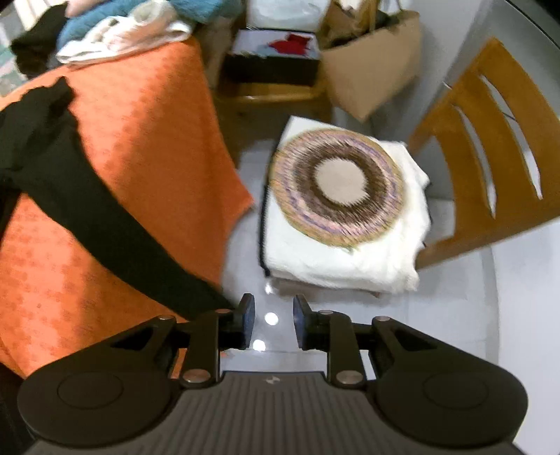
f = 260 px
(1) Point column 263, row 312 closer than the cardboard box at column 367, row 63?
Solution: Nope.
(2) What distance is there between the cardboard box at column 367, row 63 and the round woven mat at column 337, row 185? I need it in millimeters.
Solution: About 350 mm.
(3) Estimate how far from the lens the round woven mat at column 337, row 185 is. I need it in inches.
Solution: About 25 in.
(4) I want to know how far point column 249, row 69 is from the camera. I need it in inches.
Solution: About 30 in.
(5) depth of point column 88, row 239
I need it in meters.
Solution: About 0.23 m.
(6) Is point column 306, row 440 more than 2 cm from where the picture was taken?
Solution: Yep.
